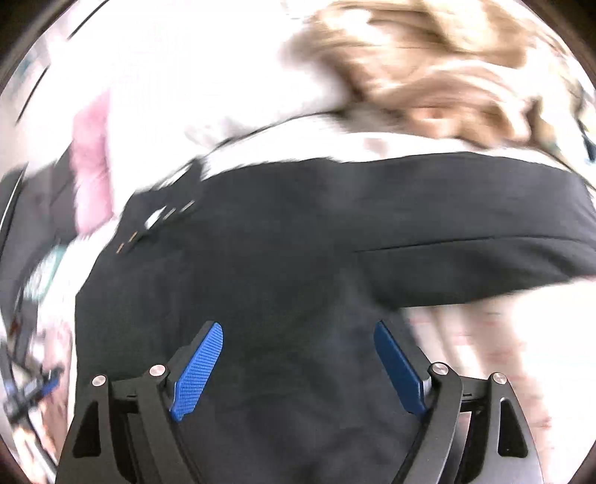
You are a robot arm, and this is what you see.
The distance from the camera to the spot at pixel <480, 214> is 152 mm.
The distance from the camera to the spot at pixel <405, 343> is 82 mm.
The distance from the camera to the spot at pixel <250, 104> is 478 mm.
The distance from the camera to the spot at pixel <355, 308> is 187 mm.
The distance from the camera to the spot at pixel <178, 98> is 399 mm.
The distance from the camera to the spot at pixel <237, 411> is 156 mm.
